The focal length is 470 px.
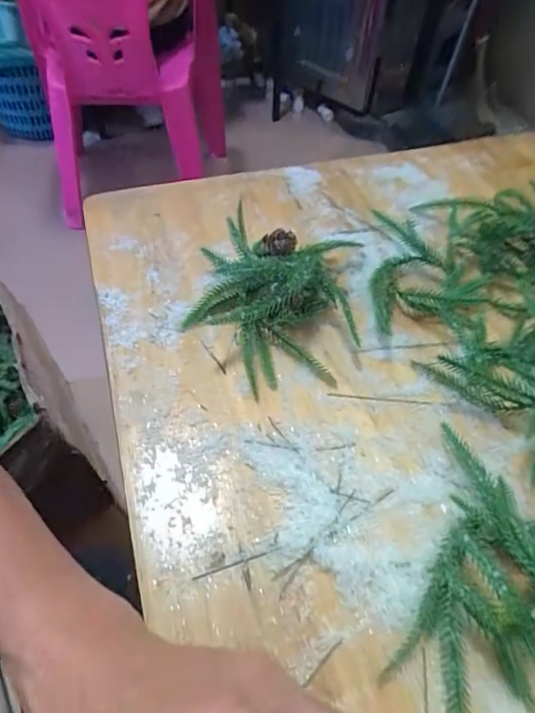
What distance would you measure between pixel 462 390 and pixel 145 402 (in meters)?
0.228

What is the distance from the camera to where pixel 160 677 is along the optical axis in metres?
0.170

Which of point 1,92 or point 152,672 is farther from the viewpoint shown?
point 1,92

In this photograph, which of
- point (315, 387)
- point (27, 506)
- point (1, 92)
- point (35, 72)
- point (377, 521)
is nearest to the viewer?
point (27, 506)

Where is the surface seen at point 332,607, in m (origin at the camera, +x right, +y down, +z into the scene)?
(0.035, 0.137, 0.255)

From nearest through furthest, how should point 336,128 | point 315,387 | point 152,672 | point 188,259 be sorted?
point 152,672 → point 315,387 → point 188,259 → point 336,128

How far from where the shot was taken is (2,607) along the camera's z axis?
0.201 metres

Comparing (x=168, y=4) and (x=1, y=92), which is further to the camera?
(x=1, y=92)

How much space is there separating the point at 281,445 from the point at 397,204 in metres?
0.296

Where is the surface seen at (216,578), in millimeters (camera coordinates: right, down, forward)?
(-29, 125, 263)

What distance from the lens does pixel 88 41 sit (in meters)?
1.181

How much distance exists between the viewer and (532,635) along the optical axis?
0.731 ft

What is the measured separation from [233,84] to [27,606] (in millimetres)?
2206

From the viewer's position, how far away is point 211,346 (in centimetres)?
35.7

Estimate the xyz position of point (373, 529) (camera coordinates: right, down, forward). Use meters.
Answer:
(0.063, 0.103, 0.280)

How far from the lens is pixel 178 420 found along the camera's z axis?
1.056 ft

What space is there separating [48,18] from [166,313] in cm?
125.1

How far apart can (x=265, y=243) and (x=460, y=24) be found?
6.537ft

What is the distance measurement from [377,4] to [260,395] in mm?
1831

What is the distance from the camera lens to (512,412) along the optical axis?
1.065ft

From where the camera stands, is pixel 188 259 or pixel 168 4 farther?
pixel 168 4

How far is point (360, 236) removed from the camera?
438 millimetres

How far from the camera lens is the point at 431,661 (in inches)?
9.43
